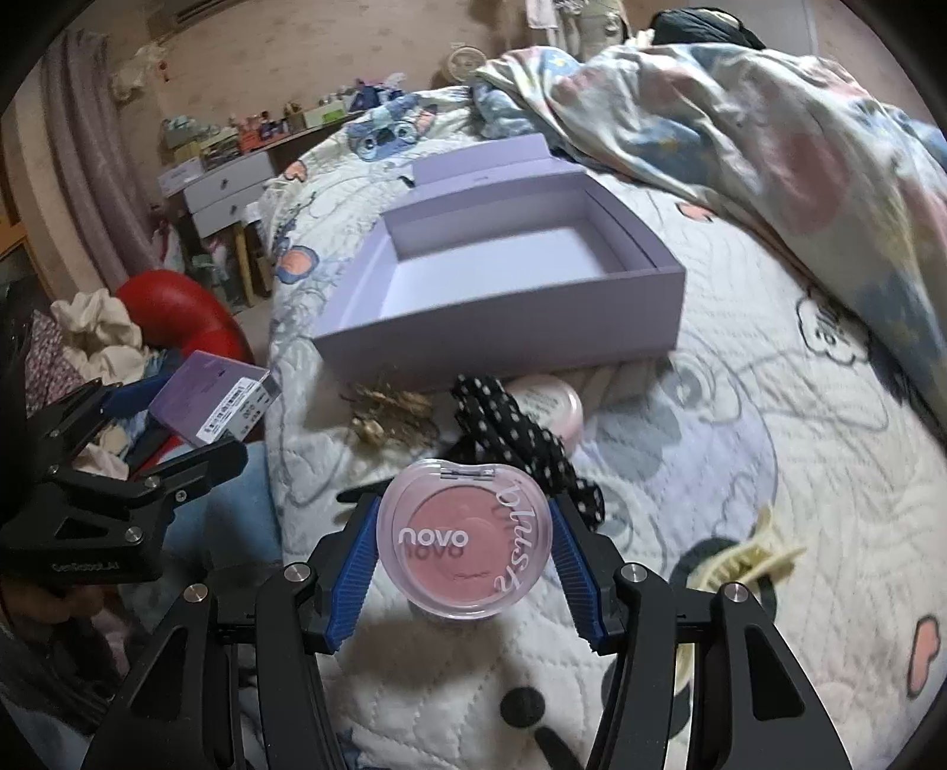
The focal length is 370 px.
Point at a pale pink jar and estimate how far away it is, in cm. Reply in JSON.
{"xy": [548, 406], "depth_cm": 18.9}
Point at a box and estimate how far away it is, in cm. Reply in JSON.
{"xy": [503, 279], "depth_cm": 29.5}
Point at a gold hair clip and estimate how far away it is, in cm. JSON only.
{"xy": [385, 415], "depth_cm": 20.7}
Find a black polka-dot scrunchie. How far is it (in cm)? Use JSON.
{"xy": [521, 433], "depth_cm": 16.3}
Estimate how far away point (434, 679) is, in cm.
12.2
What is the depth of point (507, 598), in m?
0.099
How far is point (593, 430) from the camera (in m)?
0.194
